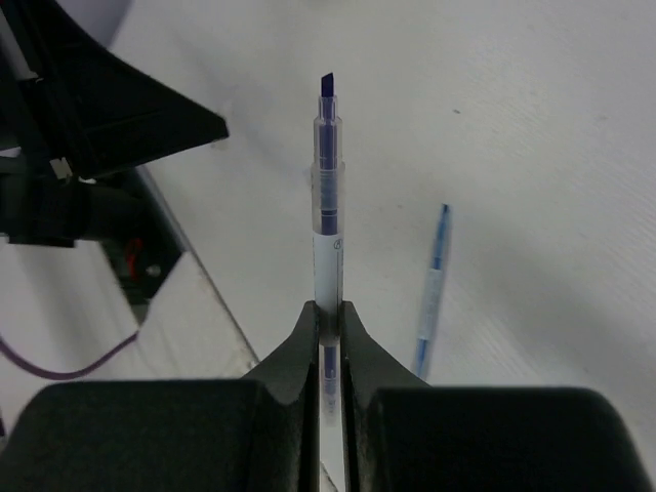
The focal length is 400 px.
The distance from the camera to the spot at pixel (401, 294) comes out to 29.2 cm.
The distance from the camera to the spot at pixel (624, 388) is 21.7 cm.
Looking through the camera, the spot at pixel (587, 352) is about 22.7 cm away.
The segment joining the spot at pixel (624, 388) and the spot at pixel (587, 352) has a length of 2.5 cm.
Comparing the spot at pixel (163, 95) with the spot at pixel (462, 160), the object at greater depth is the spot at pixel (462, 160).
The distance between the lens and the spot at pixel (91, 71) is 20.3 cm.
Going straight from the spot at pixel (401, 294) to the spot at pixel (462, 160) covers 10.3 cm.
